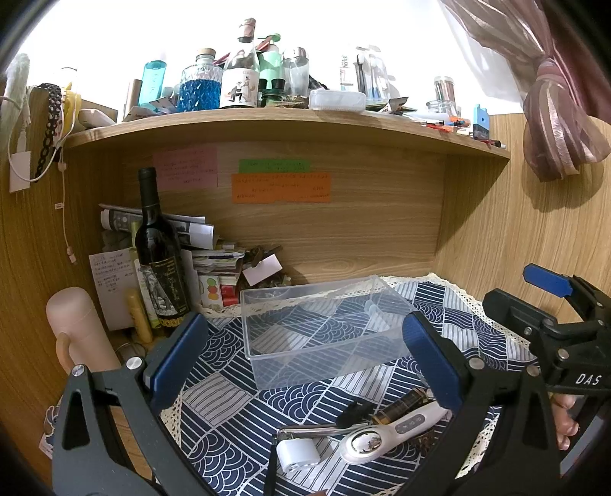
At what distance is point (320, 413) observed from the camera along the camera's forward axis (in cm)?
23.1

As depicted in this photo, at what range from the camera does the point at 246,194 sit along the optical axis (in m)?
0.458

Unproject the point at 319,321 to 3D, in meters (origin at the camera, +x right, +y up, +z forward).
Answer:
(0.026, -0.140, 0.417)

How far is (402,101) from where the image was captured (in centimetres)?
23.2

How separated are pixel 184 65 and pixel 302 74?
0.953 ft

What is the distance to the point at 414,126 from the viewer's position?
0.260 meters

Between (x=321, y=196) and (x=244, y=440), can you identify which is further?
(x=321, y=196)

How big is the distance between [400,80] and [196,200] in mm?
563

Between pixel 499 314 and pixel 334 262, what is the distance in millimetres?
448

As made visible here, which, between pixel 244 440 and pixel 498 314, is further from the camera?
pixel 244 440

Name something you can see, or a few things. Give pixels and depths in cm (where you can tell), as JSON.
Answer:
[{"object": "pink flask", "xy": [78, 328]}, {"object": "blue patterned cloth", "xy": [229, 412], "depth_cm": 22.0}, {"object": "shelf", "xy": [286, 122], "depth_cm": 24.9}, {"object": "dark wine bottle", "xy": [159, 260], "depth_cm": 27.9}, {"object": "brown striped stick", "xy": [403, 405], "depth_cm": 22.2}, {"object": "yellow tube", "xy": [139, 317], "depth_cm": 30.8}]

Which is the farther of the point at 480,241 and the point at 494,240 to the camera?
the point at 480,241

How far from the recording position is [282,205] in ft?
1.571

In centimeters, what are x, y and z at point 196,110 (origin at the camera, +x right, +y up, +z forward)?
(-13.7, 17.1, 23.5)

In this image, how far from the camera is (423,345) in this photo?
3.29 inches

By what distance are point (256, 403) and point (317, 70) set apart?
58.6cm

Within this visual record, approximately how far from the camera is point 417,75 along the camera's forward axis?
0.437 meters

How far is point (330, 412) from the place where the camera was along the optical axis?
0.233 m
